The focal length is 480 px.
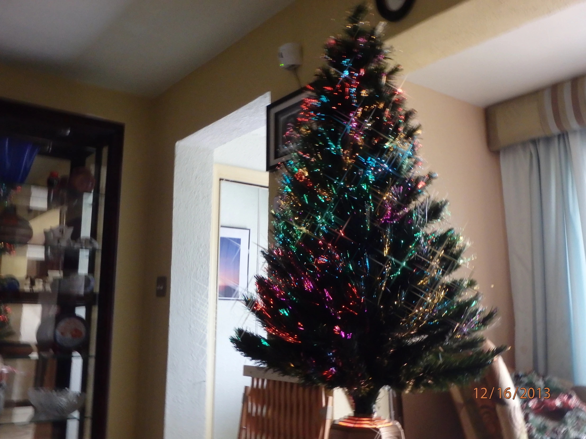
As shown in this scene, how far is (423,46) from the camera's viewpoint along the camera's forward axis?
146cm

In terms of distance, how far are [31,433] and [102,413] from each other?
0.26 metres

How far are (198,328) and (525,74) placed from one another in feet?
6.17

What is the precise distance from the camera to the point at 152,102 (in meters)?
2.68

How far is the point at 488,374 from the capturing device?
4.51ft

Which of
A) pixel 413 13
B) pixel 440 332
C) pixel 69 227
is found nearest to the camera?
pixel 440 332

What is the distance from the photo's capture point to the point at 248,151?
2.95 meters

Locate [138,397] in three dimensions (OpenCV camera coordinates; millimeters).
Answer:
(-768, 888, 2391)

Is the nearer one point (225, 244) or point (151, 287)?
point (151, 287)

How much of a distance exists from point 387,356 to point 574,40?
1.56 metres

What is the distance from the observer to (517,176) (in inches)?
88.4

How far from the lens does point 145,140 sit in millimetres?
2641

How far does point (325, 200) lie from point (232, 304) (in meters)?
2.09

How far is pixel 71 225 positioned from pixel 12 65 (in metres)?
0.90

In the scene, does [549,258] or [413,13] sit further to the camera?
[549,258]

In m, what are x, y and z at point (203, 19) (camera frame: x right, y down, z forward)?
(-0.36, -0.80, 1.93)

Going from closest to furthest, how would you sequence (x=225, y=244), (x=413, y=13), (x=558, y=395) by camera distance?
(x=413, y=13), (x=558, y=395), (x=225, y=244)

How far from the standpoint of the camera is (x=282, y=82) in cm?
181

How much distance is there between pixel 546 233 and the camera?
213 cm

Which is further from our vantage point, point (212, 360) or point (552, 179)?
point (212, 360)

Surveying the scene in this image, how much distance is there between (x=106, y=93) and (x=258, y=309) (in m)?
1.99

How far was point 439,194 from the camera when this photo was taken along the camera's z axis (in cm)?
200

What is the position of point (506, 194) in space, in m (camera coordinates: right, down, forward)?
(1.01, -0.12, 2.27)
